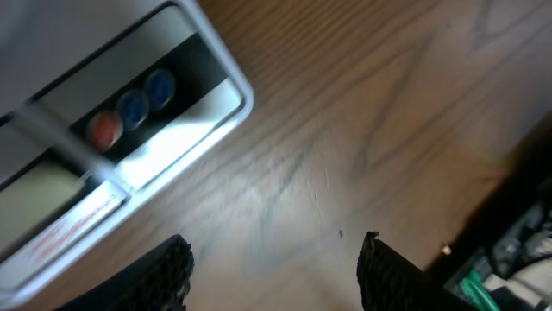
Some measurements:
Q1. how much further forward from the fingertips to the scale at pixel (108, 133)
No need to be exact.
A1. About 37 millimeters

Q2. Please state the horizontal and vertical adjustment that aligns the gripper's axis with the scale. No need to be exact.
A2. 70 millimeters to the left; 30 millimeters up

